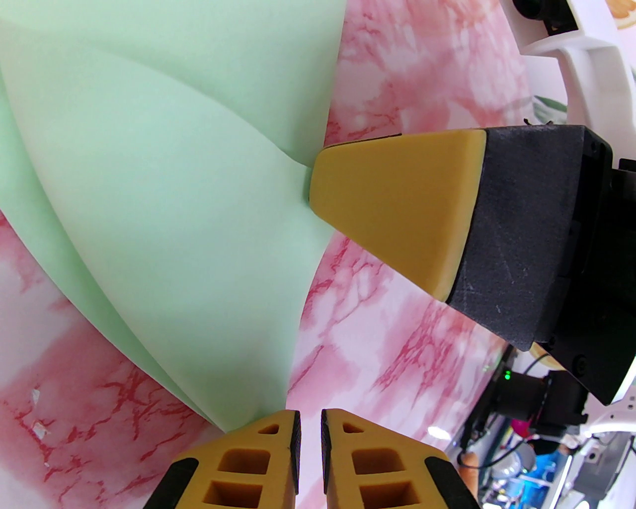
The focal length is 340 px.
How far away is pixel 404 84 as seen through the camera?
12.4 centimetres

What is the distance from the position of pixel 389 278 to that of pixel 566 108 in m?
0.58

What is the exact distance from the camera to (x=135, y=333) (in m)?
0.06

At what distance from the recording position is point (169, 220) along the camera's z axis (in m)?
0.07

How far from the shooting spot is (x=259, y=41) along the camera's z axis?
7.2 cm

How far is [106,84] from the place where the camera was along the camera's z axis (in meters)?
0.05

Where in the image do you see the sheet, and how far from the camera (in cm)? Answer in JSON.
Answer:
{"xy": [174, 199], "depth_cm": 6.5}

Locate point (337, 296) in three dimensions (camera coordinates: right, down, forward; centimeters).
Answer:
(1.0, 1.3, 11.0)

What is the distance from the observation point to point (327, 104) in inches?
3.56

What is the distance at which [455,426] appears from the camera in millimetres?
269

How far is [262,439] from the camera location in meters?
0.07

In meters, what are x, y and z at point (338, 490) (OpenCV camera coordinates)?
(0.006, 0.047, 0.055)

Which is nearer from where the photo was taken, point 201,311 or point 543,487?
point 201,311

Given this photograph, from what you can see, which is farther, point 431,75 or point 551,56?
point 431,75

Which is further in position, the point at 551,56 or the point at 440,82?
the point at 440,82

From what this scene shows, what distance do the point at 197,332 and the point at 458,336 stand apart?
19.2cm

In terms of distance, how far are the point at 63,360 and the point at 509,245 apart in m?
0.10

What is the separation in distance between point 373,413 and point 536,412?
1.028 feet
